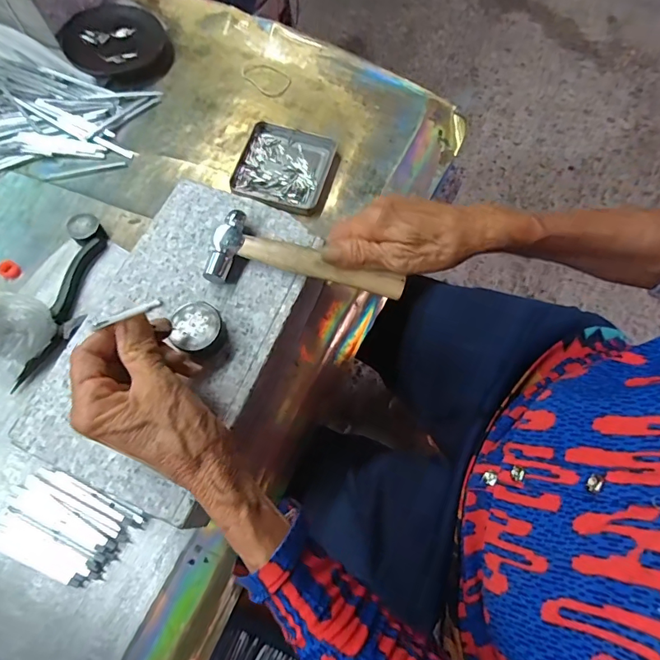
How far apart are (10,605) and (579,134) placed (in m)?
1.460

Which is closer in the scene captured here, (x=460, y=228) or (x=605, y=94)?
(x=460, y=228)

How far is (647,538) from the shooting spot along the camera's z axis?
0.205 meters

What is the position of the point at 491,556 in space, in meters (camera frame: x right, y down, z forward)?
(0.114, 0.160, 0.307)

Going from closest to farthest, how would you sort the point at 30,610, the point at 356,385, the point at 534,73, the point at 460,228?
1. the point at 460,228
2. the point at 30,610
3. the point at 356,385
4. the point at 534,73

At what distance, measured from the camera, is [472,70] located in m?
1.298

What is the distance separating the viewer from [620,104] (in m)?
1.234

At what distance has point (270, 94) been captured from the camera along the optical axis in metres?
0.519

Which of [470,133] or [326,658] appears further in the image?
[470,133]

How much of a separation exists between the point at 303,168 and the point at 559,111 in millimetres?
1079

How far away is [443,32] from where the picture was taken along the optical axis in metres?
1.348

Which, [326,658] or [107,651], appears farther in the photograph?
[107,651]

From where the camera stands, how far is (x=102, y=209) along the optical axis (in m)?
0.457

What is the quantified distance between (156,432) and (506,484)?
9.65 inches

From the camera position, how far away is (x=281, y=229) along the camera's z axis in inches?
14.18

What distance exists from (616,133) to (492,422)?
119.0 cm

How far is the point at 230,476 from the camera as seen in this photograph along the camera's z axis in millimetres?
244

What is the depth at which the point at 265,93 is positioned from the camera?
0.520 meters

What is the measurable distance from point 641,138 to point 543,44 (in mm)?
419

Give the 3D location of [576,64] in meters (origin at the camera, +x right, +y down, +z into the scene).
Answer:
(0.733, -0.788, 1.284)

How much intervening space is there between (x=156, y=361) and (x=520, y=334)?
1.188ft

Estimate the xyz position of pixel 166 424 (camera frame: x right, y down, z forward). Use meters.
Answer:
(-0.089, 0.052, 0.235)

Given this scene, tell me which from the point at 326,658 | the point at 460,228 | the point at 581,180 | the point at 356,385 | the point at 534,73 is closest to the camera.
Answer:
the point at 326,658
